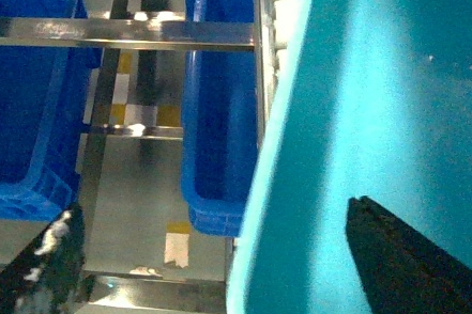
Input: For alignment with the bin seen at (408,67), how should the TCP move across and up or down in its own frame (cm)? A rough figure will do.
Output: right 11 centimetres, down 2 centimetres
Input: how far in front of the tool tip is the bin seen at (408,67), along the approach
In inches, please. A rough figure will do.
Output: 5 inches
